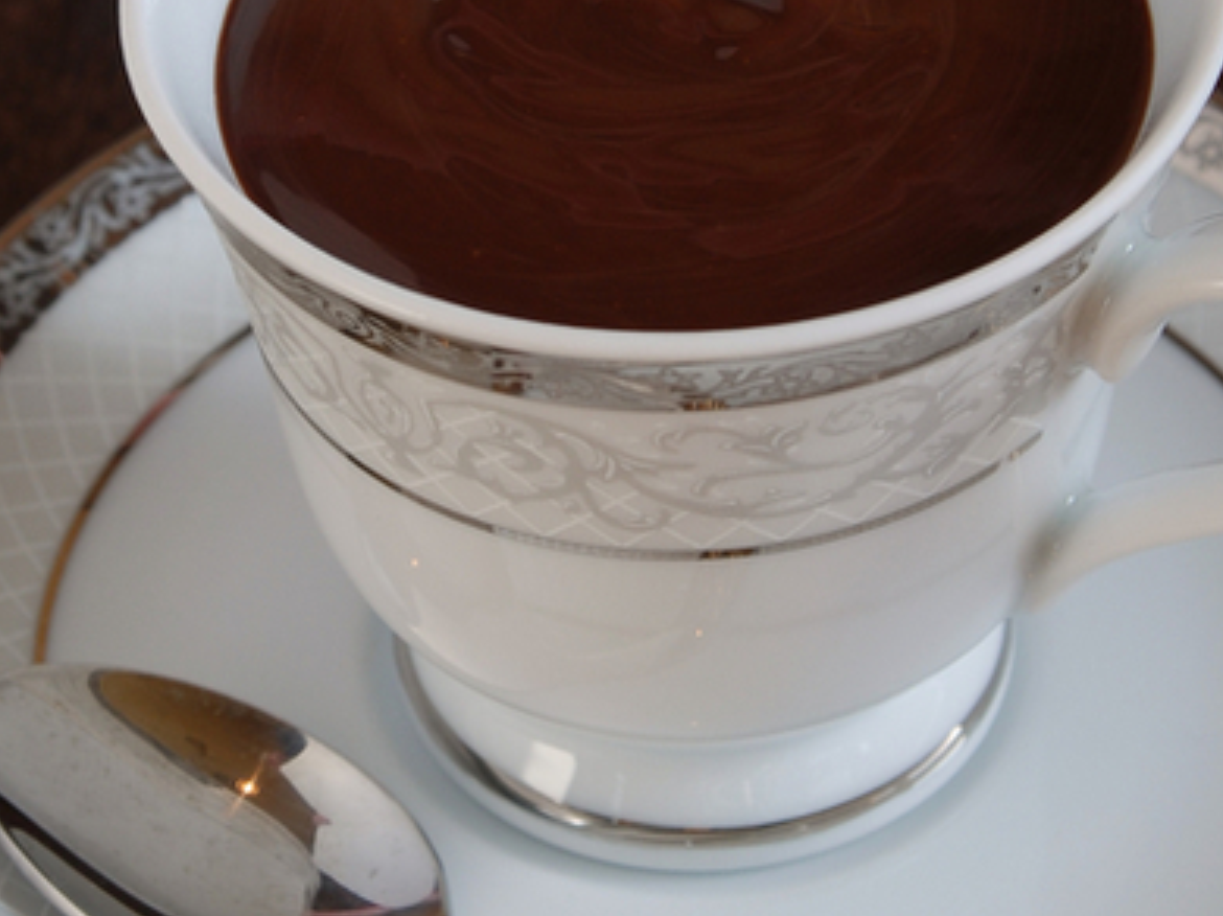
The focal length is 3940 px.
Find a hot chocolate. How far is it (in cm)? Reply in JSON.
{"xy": [688, 45], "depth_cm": 30.8}
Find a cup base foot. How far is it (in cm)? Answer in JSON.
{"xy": [704, 776], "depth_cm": 32.0}
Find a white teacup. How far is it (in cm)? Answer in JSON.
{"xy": [791, 456], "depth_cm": 28.4}
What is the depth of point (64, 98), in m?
0.404
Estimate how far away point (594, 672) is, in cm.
30.6
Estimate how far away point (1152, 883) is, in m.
0.314
